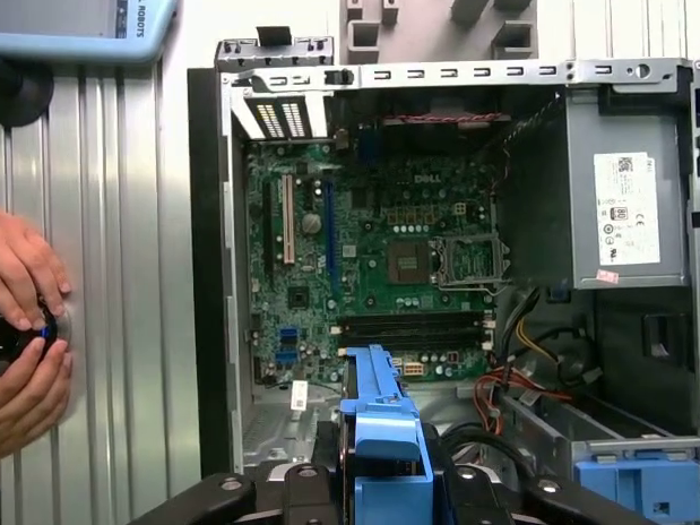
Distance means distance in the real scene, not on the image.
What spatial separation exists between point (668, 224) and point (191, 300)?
16.62 inches

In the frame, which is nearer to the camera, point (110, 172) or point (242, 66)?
point (242, 66)

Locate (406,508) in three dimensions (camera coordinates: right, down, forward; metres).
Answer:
(0.015, 0.064, 0.114)

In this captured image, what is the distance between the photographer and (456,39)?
0.468 metres

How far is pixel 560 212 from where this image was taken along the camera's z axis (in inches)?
12.88

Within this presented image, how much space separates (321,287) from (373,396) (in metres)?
0.285

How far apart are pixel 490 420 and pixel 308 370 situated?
0.601 feet

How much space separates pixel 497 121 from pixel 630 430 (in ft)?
0.831

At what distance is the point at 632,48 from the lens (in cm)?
47.9

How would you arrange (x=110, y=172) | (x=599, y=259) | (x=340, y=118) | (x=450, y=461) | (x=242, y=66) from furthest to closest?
(x=110, y=172) > (x=340, y=118) > (x=242, y=66) > (x=599, y=259) > (x=450, y=461)

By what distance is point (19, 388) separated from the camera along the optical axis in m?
0.412

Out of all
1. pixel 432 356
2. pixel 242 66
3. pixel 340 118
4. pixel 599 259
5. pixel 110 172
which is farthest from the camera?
pixel 110 172

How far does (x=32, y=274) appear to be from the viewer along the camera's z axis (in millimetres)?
427

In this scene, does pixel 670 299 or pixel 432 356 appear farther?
pixel 432 356

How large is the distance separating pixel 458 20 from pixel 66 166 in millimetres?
437

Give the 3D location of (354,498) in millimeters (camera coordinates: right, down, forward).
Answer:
(1, 62, 117)

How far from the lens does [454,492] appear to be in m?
0.103

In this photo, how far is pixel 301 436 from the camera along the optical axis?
1.145 ft

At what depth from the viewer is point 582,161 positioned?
31.3cm

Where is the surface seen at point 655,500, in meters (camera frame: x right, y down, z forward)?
(0.204, 0.159, 0.294)

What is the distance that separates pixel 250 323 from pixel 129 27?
1.021ft

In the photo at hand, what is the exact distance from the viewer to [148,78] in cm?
46.7

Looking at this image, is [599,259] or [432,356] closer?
[599,259]
